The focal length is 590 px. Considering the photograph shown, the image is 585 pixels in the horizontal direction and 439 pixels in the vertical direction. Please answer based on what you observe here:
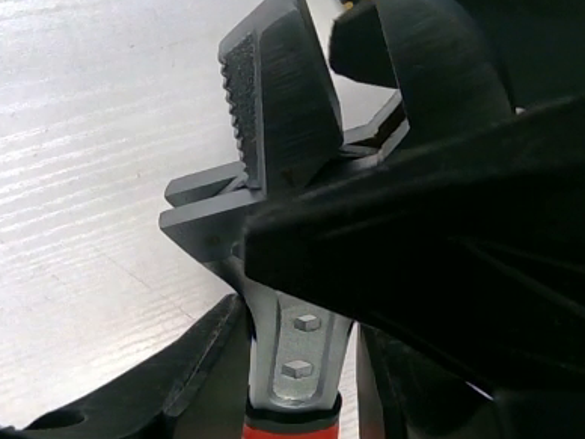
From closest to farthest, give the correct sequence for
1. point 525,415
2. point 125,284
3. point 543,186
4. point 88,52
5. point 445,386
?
1. point 525,415
2. point 543,186
3. point 445,386
4. point 88,52
5. point 125,284

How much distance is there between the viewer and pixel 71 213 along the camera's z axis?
20.7cm

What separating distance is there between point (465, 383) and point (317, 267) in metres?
0.028

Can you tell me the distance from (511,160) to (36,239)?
18.0cm

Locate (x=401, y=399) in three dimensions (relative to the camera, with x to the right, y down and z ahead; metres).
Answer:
(0.015, 0.025, 0.081)

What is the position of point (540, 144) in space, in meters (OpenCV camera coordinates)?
(0.027, -0.008, 0.063)

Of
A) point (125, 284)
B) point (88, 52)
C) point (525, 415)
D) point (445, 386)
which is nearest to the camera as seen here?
point (525, 415)

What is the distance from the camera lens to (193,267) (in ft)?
0.731

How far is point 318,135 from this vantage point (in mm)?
103

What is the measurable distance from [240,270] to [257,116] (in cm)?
3.4

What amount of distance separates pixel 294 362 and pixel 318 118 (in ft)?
0.199

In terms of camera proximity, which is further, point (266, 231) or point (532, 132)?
point (266, 231)

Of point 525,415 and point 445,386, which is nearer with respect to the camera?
point 525,415

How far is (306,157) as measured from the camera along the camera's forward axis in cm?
10.5

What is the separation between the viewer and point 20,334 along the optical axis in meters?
0.211

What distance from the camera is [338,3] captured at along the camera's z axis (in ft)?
0.704

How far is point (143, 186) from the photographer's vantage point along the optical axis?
0.211 meters

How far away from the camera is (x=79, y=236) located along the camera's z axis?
20.9 cm

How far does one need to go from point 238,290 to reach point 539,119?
3.00 inches

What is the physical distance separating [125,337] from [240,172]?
128mm

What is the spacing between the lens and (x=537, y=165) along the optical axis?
6.2 cm

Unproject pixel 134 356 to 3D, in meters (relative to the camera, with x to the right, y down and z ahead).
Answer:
(-0.060, 0.052, 0.225)
